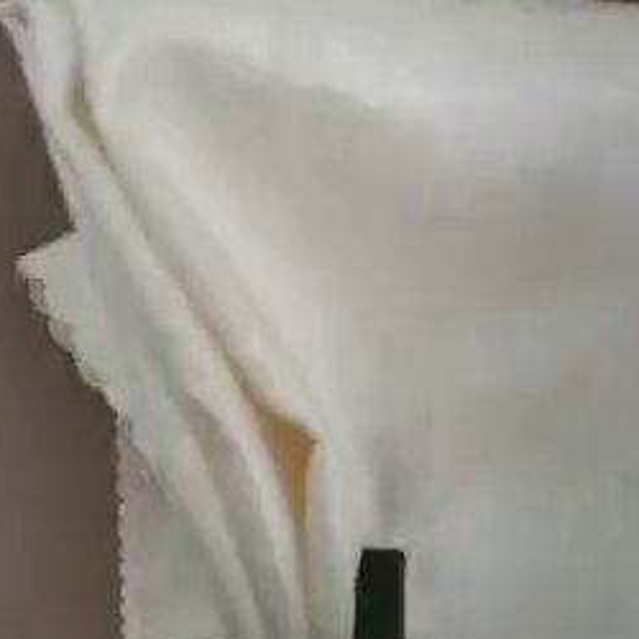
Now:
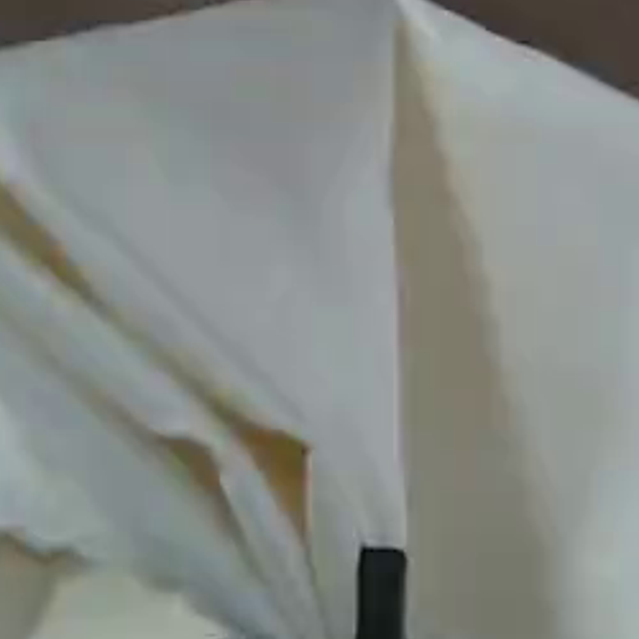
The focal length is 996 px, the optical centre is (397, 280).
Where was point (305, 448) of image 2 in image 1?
moved
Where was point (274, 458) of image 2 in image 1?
moved
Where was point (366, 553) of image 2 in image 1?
on the gripper
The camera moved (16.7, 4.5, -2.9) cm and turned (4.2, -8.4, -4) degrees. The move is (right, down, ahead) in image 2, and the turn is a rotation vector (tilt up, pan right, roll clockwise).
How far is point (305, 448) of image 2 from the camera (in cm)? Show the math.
In image 1: it moved, so can't triangulate
Estimated depth ≈ 15.0 cm
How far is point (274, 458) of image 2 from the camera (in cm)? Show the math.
In image 1: it moved, so can't triangulate
Estimated depth ≈ 14.8 cm
